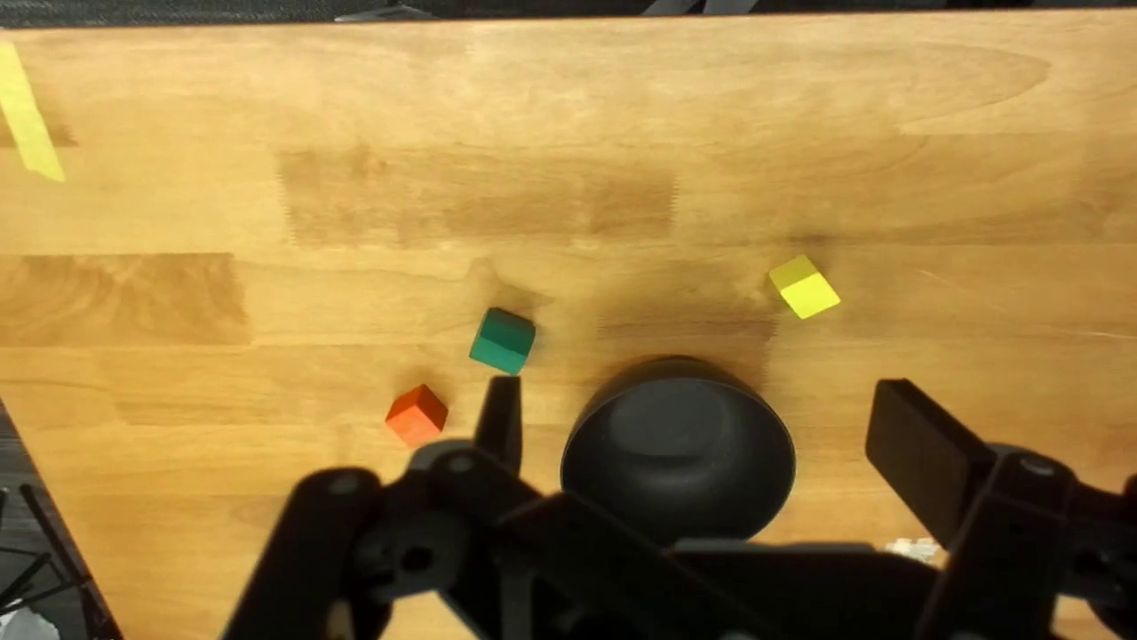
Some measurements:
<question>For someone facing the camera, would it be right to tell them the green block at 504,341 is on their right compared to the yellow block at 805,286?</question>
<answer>Yes.</answer>
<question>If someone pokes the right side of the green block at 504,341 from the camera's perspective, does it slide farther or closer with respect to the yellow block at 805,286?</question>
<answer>Farther.</answer>
